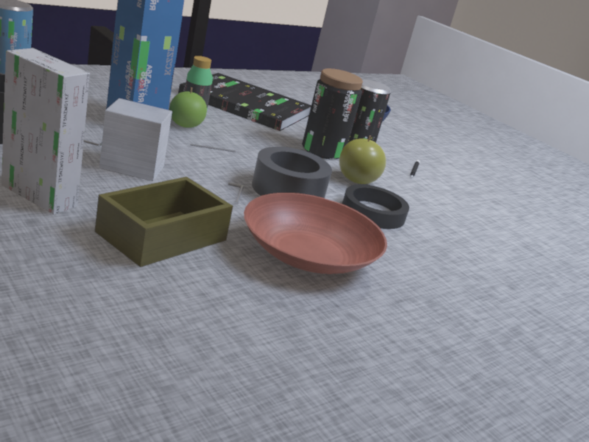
How far is the block at (135, 139) from the bowl at (314, 233)? Answer: 27.8 cm
nearer the camera? the surface at (524, 129) or the tray at (160, 207) Answer: the tray at (160, 207)
Estimate depth: the bowl at (314, 233). Answer: 92.4 cm
